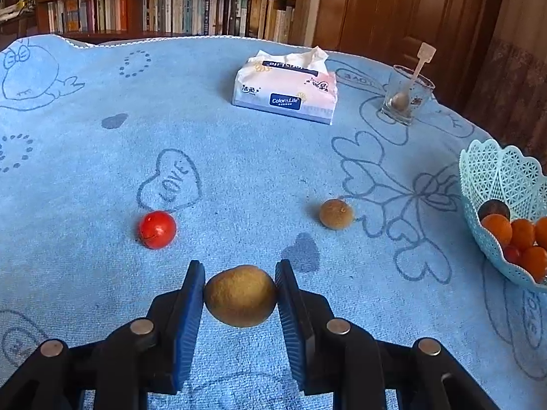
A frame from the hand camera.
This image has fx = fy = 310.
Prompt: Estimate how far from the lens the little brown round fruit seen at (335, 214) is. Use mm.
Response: I'd estimate 234 mm.

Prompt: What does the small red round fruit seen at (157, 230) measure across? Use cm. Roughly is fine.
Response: Close to 3 cm.

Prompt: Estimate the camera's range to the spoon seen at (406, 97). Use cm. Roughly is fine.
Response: Close to 39 cm.

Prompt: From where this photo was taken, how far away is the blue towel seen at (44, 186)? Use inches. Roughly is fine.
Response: It's roughly 9 in from the lens.

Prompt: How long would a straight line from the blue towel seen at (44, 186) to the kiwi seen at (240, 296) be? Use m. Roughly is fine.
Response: 0.23 m or so.

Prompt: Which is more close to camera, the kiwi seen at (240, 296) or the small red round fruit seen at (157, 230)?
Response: The kiwi, by the look of it.

